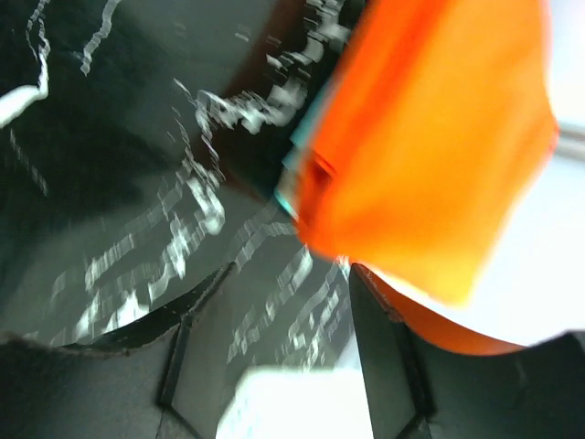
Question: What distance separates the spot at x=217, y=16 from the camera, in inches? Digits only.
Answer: 6.0

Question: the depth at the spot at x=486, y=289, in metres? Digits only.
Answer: 0.403

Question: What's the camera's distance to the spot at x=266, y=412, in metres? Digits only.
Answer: 0.311

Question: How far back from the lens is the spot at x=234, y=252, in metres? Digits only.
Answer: 0.216

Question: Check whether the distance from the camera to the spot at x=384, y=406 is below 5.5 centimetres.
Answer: no

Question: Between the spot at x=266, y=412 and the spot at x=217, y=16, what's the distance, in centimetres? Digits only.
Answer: 30.0

